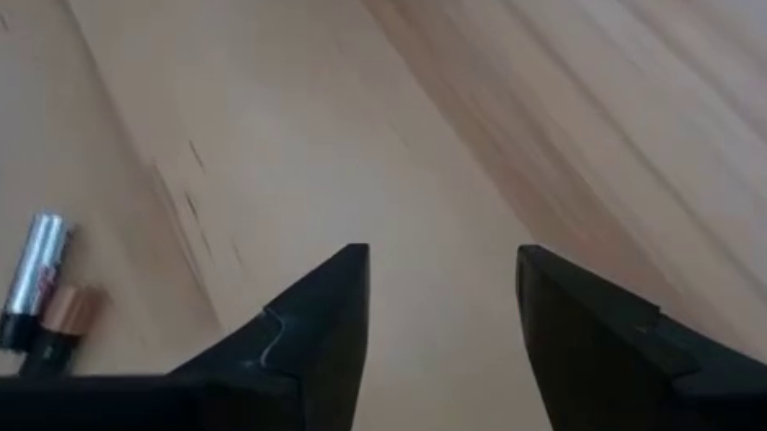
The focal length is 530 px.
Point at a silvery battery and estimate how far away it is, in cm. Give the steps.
Location: (38, 266)
Edge pixels: (11, 350), (56, 214)
Apparent size = √((56 − 11)² + (350 − 214)²) = 143 px
Actual size ≈ 4.9 cm
Depth = focal length × actual size / apparent size = 530 × 4.9 / 143 = 18.2 cm
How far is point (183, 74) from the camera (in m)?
0.226
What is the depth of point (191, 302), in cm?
19.3
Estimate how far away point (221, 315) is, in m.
0.190
